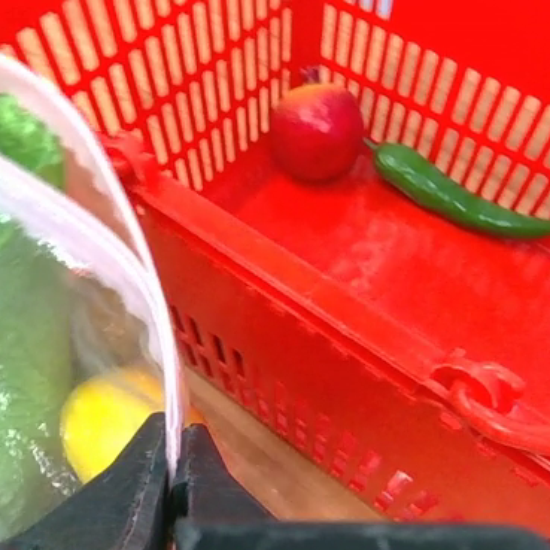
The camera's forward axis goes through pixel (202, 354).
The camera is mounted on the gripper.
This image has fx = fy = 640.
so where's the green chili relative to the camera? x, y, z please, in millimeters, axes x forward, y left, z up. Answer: (497, -158, 145)
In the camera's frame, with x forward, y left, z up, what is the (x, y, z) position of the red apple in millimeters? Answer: (480, -86, 177)
